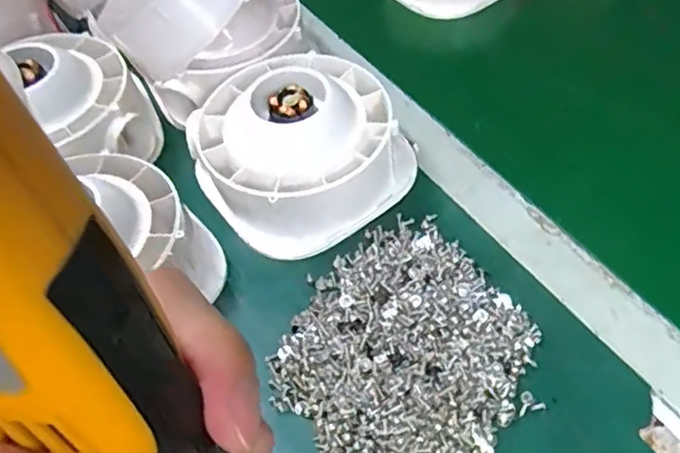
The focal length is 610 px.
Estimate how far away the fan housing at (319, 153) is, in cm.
40.5
